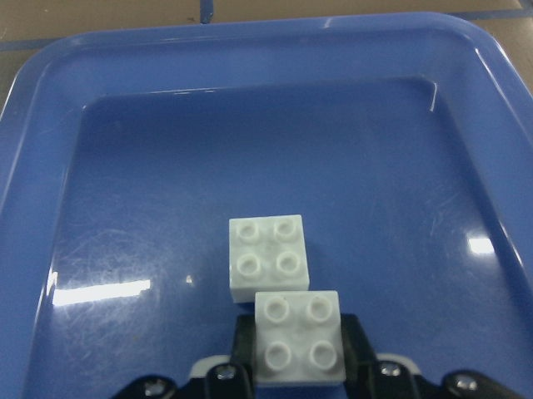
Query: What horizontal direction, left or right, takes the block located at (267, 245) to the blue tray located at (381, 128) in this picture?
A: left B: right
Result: B
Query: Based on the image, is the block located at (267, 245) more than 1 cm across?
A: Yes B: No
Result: A
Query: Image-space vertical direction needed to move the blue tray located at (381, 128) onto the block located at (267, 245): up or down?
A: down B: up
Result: A
